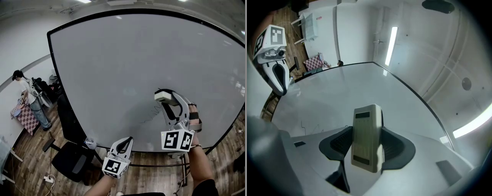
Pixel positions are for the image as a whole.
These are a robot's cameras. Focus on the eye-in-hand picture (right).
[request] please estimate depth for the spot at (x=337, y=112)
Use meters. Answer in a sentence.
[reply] The scene depth at the spot at (x=337, y=112) is 0.167 m.
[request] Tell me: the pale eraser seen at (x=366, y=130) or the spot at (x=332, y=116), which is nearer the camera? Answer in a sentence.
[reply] Between the pale eraser seen at (x=366, y=130) and the spot at (x=332, y=116), the one closer to the camera is the pale eraser seen at (x=366, y=130).
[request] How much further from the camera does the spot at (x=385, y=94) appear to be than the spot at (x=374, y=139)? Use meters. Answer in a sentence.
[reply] Measured from the camera, the spot at (x=385, y=94) sits behind the spot at (x=374, y=139) by 0.156 m.
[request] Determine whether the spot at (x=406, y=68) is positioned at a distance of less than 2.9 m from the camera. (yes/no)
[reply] yes
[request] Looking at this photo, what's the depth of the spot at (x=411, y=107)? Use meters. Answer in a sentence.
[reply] The z-distance from the camera to the spot at (x=411, y=107) is 0.199 m.
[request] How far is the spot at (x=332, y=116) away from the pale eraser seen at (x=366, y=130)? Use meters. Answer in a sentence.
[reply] The actual distance between the spot at (x=332, y=116) and the pale eraser seen at (x=366, y=130) is close to 0.129 m.
